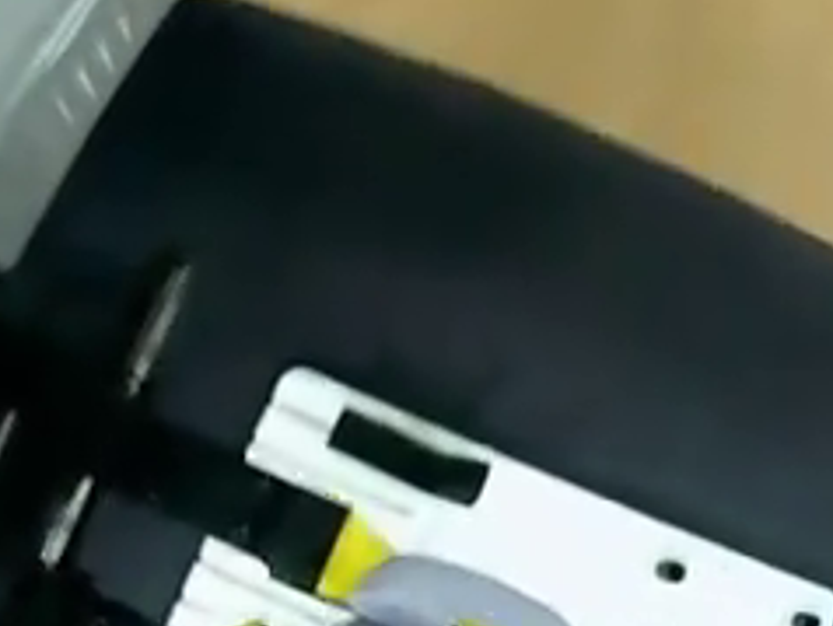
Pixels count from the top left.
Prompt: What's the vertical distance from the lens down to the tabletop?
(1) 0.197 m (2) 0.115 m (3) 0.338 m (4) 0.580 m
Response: (3) 0.338 m

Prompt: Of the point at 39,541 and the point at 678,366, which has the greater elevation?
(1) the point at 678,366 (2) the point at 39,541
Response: (2) the point at 39,541

